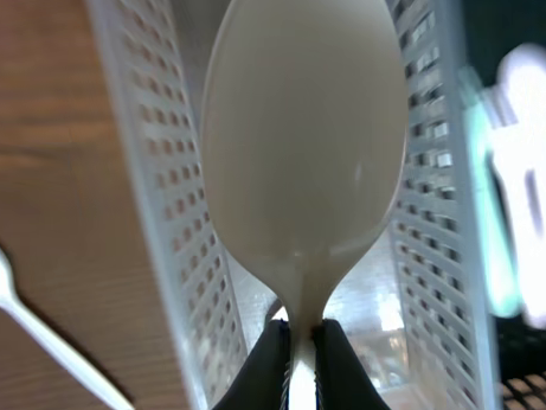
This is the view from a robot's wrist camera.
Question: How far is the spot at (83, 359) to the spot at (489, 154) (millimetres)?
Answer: I'd say 282 millimetres.

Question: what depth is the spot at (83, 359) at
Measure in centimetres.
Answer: The depth is 24.9 centimetres.

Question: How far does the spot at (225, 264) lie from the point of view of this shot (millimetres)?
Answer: 240 millimetres, roughly.

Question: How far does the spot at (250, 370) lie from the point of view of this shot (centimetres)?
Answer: Approximately 6.7 centimetres.

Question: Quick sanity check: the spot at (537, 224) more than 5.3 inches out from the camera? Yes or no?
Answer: yes

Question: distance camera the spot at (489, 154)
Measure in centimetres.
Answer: Its depth is about 22.2 centimetres.

